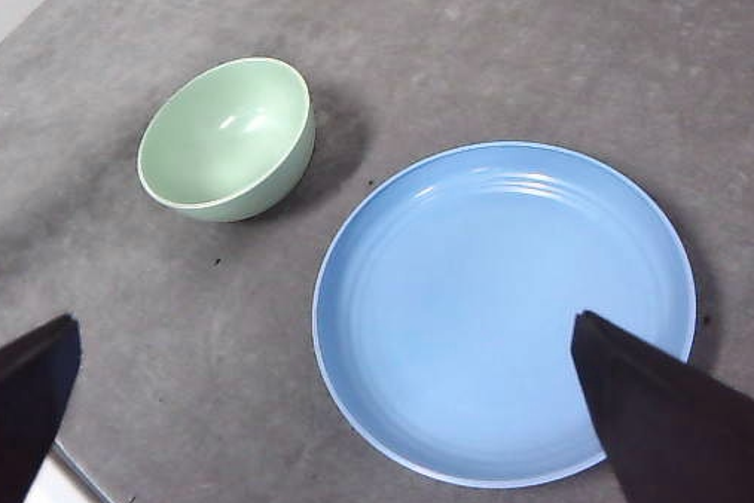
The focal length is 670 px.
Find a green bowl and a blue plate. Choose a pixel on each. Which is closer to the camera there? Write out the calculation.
Green bowl: at (226, 149), depth ≈ 53.9 cm
Blue plate: at (457, 279), depth ≈ 39.1 cm
Depths: 39.1 < 53.9
Closer to the camera: blue plate
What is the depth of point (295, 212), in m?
0.47
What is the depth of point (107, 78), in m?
0.66
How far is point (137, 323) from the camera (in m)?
0.47
